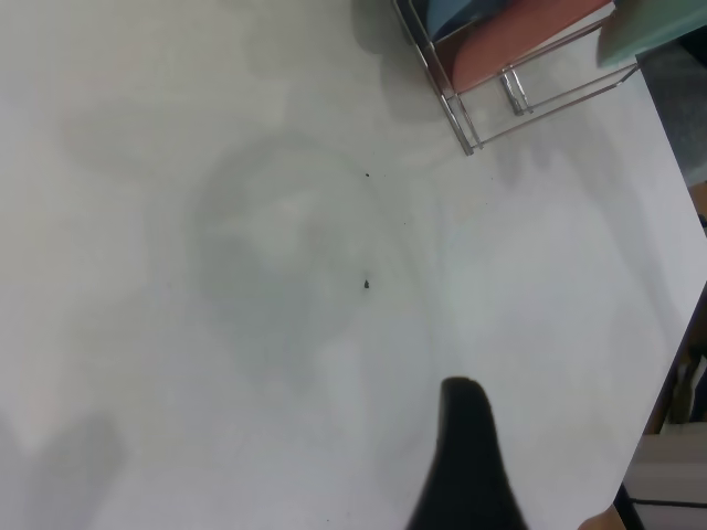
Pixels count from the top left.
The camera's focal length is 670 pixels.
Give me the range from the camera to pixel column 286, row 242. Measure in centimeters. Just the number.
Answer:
34.0
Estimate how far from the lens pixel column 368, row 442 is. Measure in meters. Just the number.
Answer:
0.353
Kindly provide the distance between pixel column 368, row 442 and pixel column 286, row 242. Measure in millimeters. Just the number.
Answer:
113
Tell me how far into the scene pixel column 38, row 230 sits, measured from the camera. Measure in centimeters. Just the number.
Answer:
25.6
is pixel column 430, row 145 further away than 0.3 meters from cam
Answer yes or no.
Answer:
Yes
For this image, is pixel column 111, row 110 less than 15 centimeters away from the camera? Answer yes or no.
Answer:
No
